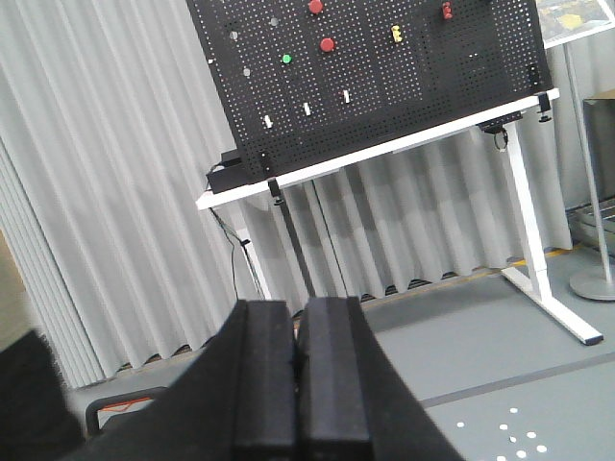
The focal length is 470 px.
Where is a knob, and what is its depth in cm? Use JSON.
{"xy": [233, 36], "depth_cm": 139.2}
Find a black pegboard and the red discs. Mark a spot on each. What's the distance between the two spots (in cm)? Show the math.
Black pegboard: at (432, 67), depth ≈ 142.6 cm
Red discs: at (327, 45), depth ≈ 139.8 cm
Offset in the image plane ≈ 32.3 cm
Depth offset = 142.6 − 139.8 = 2.8 cm
Distance = √(offset in the image plane² + depth offset²) = √(32.3² + 2.8²) = 32.4 cm
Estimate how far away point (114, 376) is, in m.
2.338
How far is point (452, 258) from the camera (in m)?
2.259
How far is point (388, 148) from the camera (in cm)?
144.0
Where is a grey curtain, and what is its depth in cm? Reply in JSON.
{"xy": [116, 192], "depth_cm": 220.9}
